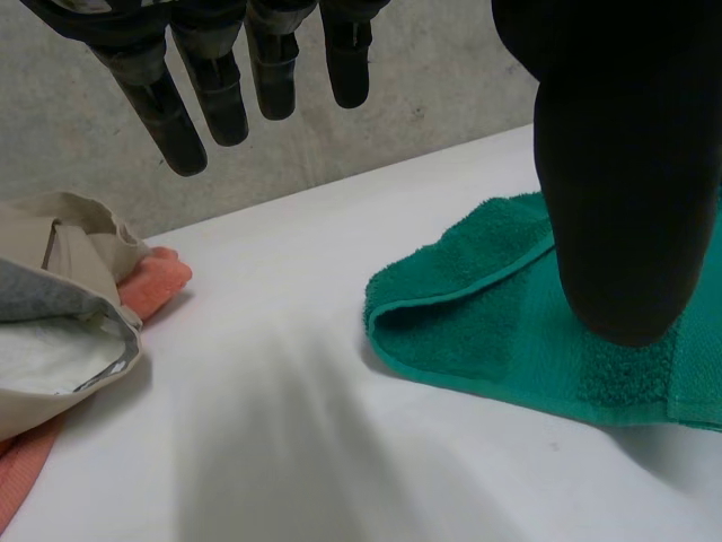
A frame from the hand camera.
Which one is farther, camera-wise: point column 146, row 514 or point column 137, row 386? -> point column 137, row 386
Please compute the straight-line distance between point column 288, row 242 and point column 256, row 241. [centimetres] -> 5.1
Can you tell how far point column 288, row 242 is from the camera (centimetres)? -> 49.2
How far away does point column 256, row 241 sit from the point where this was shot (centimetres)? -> 52.0
